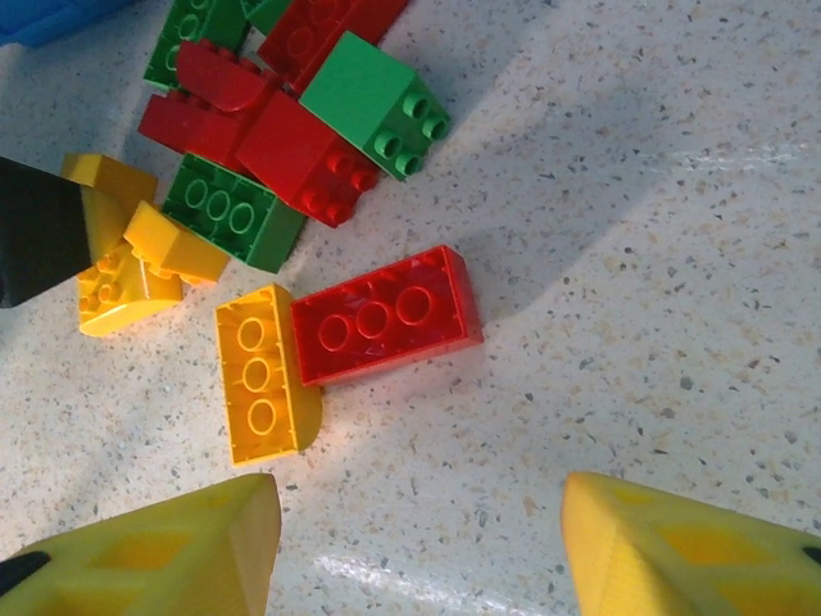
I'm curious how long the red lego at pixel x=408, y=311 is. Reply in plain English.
The actual length of the red lego at pixel x=408, y=311 is close to 6.6 centimetres.

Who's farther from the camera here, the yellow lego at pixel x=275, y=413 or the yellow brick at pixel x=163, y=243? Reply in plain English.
In terms of distance to the camera, between the yellow lego at pixel x=275, y=413 and the yellow brick at pixel x=163, y=243 the larger belongs to the yellow brick.

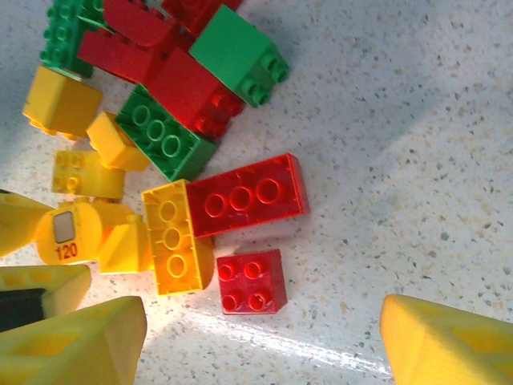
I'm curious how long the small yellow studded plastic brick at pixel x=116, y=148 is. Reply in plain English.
The actual length of the small yellow studded plastic brick at pixel x=116, y=148 is close to 3.8 centimetres.

